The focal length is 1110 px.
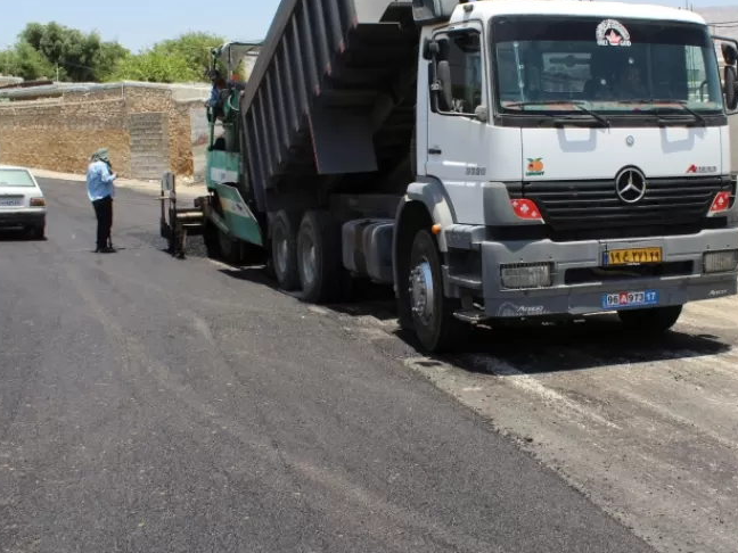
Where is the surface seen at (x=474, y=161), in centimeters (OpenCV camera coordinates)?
(78, -86, 818)

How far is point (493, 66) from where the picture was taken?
800cm

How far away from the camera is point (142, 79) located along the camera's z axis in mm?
66560

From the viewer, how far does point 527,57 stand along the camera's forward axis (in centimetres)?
805

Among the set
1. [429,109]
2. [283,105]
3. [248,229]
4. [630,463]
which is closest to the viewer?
[630,463]

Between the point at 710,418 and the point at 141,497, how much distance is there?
336 centimetres

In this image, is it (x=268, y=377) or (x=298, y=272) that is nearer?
(x=268, y=377)

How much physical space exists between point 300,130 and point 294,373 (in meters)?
4.21

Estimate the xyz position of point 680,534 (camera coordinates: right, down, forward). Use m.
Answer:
(1.35, 1.12, 4.73)

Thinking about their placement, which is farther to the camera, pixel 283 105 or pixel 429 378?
pixel 283 105

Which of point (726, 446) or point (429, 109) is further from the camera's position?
point (429, 109)

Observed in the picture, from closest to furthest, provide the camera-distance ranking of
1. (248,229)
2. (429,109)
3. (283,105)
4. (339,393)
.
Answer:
1. (339,393)
2. (429,109)
3. (283,105)
4. (248,229)

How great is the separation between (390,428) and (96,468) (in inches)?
66.5

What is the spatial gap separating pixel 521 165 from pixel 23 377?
154 inches

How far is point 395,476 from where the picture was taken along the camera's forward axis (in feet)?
18.6

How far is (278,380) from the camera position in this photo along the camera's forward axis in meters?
7.97

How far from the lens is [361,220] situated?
11338mm

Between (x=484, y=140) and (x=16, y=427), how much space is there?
3.69 metres

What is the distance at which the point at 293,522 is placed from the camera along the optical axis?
5003mm

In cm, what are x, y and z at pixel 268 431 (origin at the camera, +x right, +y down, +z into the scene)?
(-59, 91, 658)

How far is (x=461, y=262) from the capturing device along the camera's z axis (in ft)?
27.5

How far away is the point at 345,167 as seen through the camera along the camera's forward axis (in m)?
11.3

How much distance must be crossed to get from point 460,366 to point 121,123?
3486 centimetres
